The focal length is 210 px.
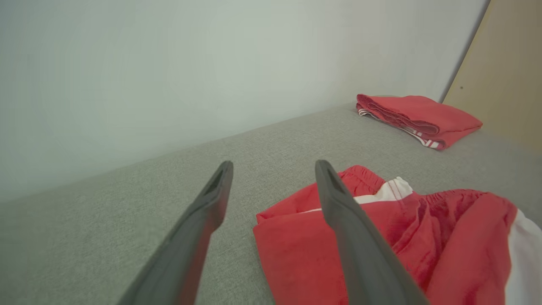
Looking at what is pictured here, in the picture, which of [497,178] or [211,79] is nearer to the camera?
[497,178]

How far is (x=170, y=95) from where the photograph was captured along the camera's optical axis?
16.52 inches

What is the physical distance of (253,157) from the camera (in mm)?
300

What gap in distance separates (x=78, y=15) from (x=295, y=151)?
394 mm

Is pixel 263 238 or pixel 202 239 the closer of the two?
pixel 202 239

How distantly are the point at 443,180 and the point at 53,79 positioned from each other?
61.3 centimetres

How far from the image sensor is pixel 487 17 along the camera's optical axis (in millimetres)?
915

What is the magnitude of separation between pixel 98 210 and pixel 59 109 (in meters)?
0.255

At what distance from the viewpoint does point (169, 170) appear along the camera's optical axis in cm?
27.6

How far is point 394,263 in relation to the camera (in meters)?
0.058

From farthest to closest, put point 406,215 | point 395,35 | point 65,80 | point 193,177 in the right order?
point 395,35 > point 65,80 > point 193,177 > point 406,215

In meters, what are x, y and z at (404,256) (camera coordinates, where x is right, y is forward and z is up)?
(0.102, 0.153, -0.074)

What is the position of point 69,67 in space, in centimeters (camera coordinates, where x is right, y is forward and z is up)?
(-33.0, 31.6, 15.3)

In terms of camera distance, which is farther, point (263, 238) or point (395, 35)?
point (395, 35)

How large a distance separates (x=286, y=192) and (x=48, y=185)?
0.474 m

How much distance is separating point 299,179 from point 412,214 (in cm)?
12.5

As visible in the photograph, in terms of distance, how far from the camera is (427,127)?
341 millimetres

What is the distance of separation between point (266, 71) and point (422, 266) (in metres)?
0.485

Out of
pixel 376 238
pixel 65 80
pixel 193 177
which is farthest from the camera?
pixel 65 80

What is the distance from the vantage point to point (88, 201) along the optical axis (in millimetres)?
228

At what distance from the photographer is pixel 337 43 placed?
576mm

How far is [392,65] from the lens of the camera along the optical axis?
75.7 centimetres

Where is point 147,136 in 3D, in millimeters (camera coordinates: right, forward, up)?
(-266, 433, 52)
